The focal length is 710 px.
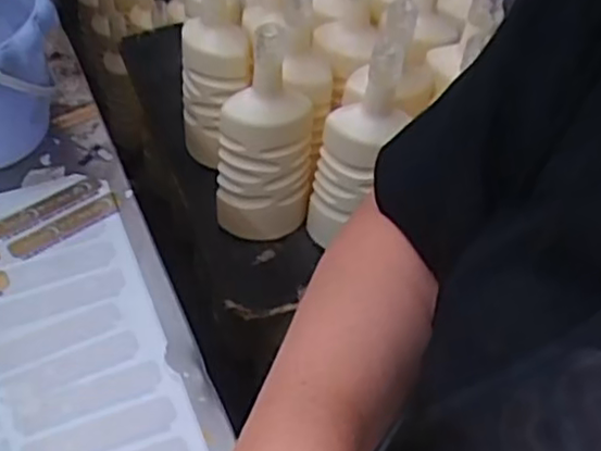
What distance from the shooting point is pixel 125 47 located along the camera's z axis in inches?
51.17

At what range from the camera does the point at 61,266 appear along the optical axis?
508 mm

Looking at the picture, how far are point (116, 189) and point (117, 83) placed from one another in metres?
0.844

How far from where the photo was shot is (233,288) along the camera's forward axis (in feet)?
2.892

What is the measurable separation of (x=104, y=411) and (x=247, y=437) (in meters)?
0.167

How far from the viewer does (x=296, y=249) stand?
0.895 meters

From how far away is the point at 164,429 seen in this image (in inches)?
16.51

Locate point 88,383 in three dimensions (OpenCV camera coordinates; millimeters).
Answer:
(-137, 102, 440)

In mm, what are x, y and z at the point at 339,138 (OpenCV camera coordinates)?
(38, -89, 768)

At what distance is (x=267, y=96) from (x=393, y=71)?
12.7 cm

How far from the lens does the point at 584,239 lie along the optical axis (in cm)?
25.1

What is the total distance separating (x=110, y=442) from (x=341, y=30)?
612 mm

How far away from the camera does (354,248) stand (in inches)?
14.80

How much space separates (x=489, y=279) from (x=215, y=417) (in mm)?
209

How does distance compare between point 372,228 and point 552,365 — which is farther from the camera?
point 372,228

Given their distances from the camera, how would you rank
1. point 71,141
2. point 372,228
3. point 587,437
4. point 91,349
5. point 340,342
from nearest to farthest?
point 587,437 → point 340,342 → point 372,228 → point 91,349 → point 71,141

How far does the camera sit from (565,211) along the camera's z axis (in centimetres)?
26.1

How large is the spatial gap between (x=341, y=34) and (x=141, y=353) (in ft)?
1.791

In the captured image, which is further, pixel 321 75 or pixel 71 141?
pixel 321 75

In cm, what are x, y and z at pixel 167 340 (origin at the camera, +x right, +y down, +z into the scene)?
(-8.9, 7.7, 46.3)

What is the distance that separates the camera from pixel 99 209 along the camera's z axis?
551mm

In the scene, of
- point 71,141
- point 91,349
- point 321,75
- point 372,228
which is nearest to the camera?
point 372,228
